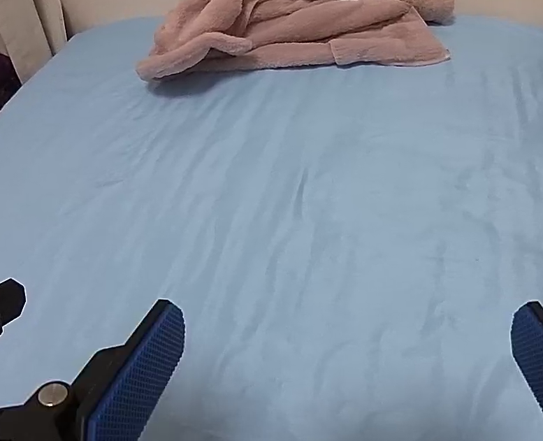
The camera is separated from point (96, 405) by 78 mm.
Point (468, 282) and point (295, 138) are 339 mm apart.
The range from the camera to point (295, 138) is 654 mm.
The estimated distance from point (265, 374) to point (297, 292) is 105 mm.
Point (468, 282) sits 453 mm from the camera.
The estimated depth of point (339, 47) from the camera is 730 mm.
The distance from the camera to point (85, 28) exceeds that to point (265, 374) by 747 mm.
